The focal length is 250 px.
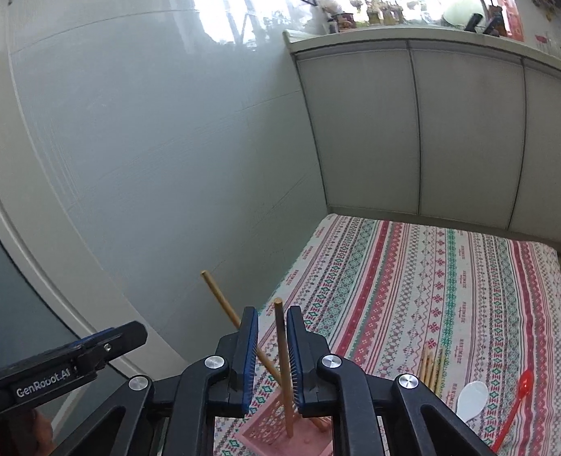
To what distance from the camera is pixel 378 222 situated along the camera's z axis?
1.756 feet

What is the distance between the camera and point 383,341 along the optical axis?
311mm

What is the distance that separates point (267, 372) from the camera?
30.9 cm

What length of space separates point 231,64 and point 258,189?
0.353 m

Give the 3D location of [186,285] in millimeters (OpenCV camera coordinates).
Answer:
(-203, 121, 503)

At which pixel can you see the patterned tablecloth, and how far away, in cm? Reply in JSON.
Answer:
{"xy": [455, 273], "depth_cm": 36.6}

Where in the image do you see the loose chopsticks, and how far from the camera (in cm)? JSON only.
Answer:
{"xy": [431, 367], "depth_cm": 25.5}

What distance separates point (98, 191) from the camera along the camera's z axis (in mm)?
325

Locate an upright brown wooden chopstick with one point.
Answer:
[283,367]

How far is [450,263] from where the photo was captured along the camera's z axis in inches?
15.29

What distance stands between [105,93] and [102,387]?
1.483 ft

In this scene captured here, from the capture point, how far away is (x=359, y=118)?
80.0 cm

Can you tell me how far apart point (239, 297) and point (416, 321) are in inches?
18.46

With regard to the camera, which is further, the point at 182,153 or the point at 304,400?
the point at 182,153

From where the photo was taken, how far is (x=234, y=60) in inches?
21.06

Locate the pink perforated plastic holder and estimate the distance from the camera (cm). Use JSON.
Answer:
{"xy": [292, 452], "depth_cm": 20.4}

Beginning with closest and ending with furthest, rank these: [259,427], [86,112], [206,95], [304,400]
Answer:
[304,400] < [259,427] < [86,112] < [206,95]

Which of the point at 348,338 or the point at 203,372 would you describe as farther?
the point at 348,338

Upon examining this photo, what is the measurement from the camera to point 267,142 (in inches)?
27.44

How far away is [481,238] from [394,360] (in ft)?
1.120

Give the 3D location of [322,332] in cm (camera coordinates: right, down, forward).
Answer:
(6.5, 15.5, 35.0)
